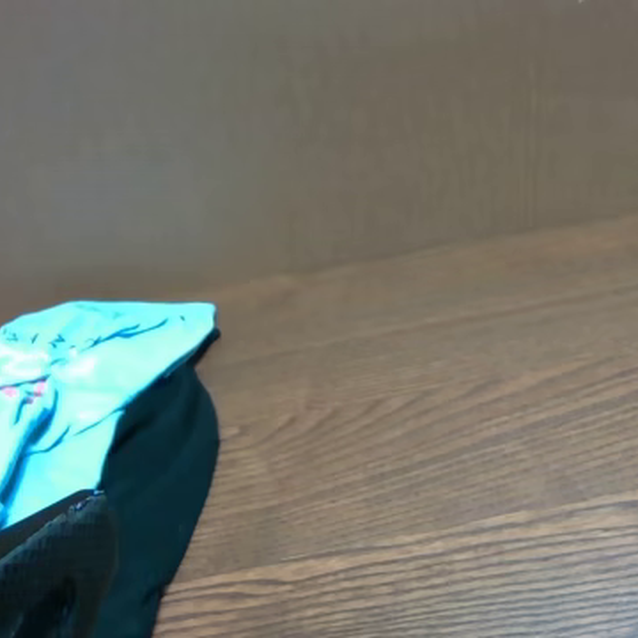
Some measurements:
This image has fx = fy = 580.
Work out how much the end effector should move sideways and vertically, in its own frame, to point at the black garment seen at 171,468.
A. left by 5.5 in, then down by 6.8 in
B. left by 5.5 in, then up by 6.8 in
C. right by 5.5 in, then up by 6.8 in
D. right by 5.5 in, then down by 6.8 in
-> A
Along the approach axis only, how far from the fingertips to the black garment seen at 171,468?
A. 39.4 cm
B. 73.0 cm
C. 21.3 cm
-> C
